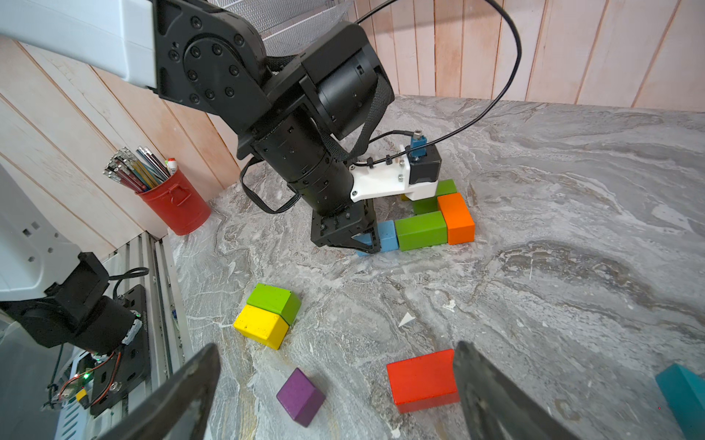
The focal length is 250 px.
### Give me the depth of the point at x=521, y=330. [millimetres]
Approx. 228 millimetres.

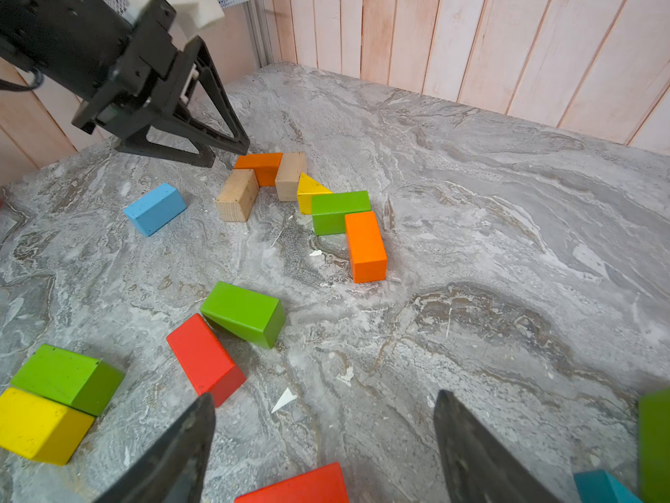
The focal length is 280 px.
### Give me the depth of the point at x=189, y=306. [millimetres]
Approx. 262 millimetres.

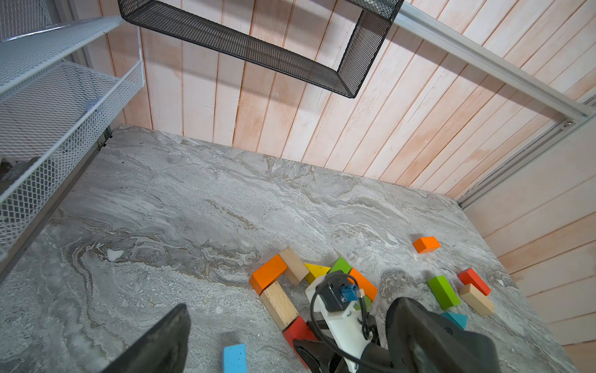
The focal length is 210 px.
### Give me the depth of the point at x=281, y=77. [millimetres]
Approx. 462 millimetres.

